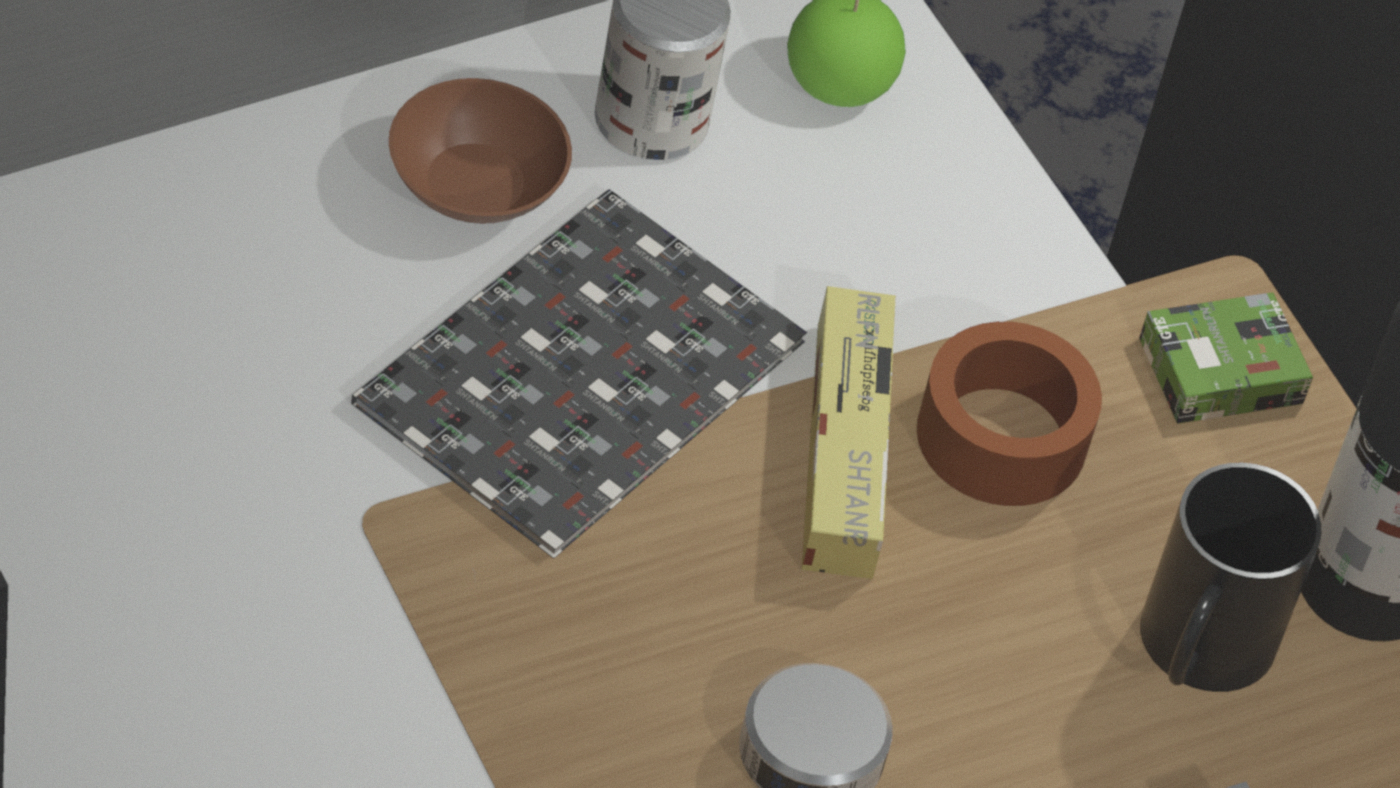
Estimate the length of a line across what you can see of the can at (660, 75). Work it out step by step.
Physical size ≈ 7.2 cm
Opposite edges: (602, 65), (716, 85)
Size in pixels = √((716 - 602)² + (85 - 65)²) = 116 px
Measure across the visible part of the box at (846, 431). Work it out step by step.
Physical size ≈ 4.6 cm
Opposite edges: (811, 429), (888, 435)
Size in pixels = √((888 - 811)² + (435 - 429)²) = 77 px
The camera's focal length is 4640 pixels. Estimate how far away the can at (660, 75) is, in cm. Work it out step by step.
Distance from the camera = focal length · physical size / size in pixels = 4640 · 7.2 / 116 = 288.0 cm
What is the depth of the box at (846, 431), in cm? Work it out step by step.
Distance from the camera = focal length · physical size / size in pixels = 4640 · 4.6 / 77 = 277.2 cm
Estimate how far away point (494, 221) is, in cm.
286.7
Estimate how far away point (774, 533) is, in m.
2.77
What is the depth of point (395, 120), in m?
2.89
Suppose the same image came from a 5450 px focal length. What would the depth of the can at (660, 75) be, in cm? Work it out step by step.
Distance from the camera = focal length · physical size / size in pixels = 5450 · 7.2 / 116 = 338.3 cm
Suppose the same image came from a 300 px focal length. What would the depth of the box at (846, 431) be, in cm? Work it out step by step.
Distance from the camera = focal length · physical size / size in pixels = 300 · 4.6 / 77 = 17.9 cm
